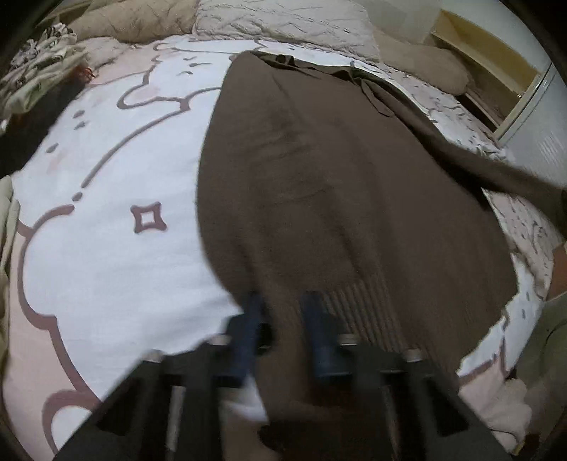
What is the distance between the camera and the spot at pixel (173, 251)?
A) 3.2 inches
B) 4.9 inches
B) 4.9 inches
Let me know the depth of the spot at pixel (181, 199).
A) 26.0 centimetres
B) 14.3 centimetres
B) 14.3 centimetres
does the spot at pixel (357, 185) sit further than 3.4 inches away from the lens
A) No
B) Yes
B) Yes
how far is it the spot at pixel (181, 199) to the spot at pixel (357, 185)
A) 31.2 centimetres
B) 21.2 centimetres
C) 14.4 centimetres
C) 14.4 centimetres
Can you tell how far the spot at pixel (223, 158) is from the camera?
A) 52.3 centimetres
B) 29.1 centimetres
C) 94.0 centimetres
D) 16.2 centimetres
D) 16.2 centimetres
